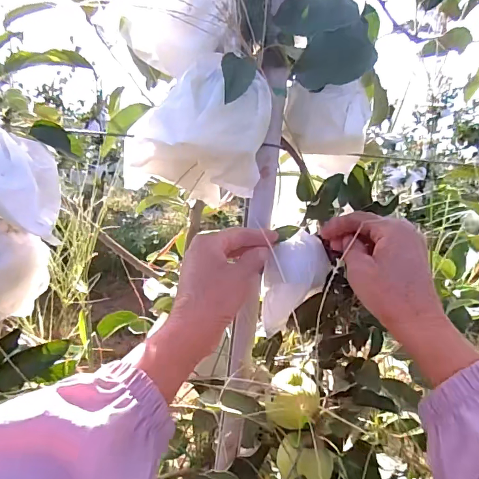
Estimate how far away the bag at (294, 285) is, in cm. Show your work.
Opposite edges: (325, 250), (260, 317)
Actual span ~ 9.4 cm
Span in the image = sqrt((325 - 260)**2 + (317 - 250)**2) = 93 px
Focal length ~ 410 px
Distance from the camera = focal length * actual span / span in the image = 410 * 9.4 / 93 = 41.4 cm
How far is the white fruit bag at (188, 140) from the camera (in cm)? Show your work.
Opposite edges: (212, 53), (212, 207)
Actual span ~ 14.1 cm
Span in the image = 207 - 53 = 154 px
Distance from the camera = focal length * actual span / span in the image = 410 * 14.1 / 154 = 37.5 cm
